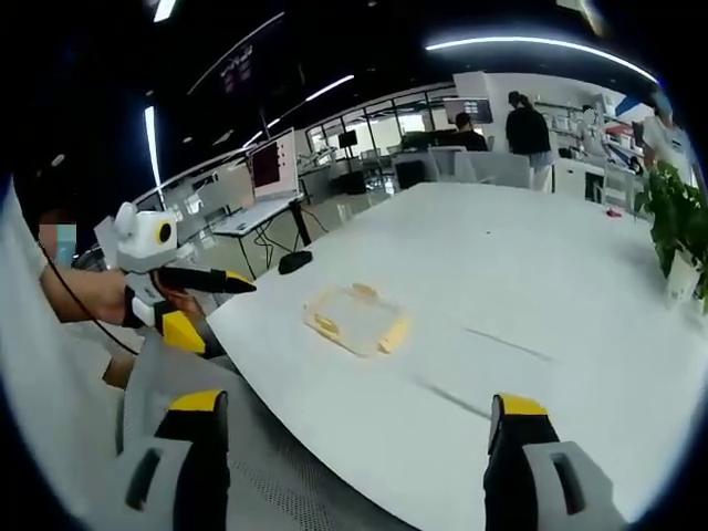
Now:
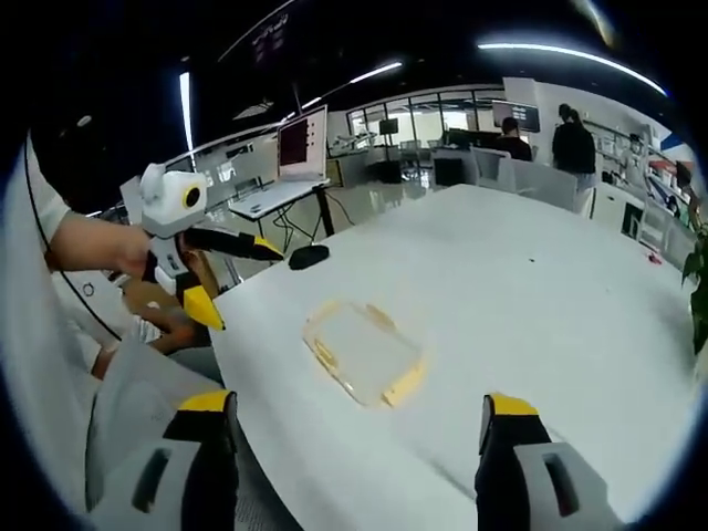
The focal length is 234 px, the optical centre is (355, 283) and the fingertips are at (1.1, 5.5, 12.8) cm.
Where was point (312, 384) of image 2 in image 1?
[318, 351]
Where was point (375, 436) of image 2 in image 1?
[378, 377]
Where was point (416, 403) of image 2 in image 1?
[408, 347]
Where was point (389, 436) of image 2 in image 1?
[390, 374]
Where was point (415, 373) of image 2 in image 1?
[401, 326]
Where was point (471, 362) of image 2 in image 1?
[448, 312]
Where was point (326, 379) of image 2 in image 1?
[328, 345]
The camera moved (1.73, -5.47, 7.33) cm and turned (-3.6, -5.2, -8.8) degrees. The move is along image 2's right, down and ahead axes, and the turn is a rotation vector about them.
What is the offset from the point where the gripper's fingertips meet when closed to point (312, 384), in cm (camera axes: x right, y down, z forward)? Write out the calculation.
Match in image 1: (318, 351)
Lens distortion: too large to triangulate
Depth by eye ≈ 27.5 cm
Right of the camera ≈ -5.5 cm
Down from the camera ≈ 13.0 cm
From the fingertips = (right, down, depth) − fingertips = (-5.5, 13.0, 27.5) − (1.1, 5.5, 12.8) = (-6.6, 7.5, 14.7) cm
Would the fingertips close on that exact spot? no
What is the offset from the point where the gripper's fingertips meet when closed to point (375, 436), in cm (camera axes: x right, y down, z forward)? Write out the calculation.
Match in image 1: (378, 377)
Lens distortion: too large to triangulate
Depth by eye ≈ 20.6 cm
Right of the camera ≈ 2.1 cm
Down from the camera ≈ 16.1 cm
From the fingertips = (right, down, depth) − fingertips = (2.1, 16.1, 20.6) − (1.1, 5.5, 12.8) = (1.0, 10.6, 7.8) cm
Would the fingertips close on that exact spot? no
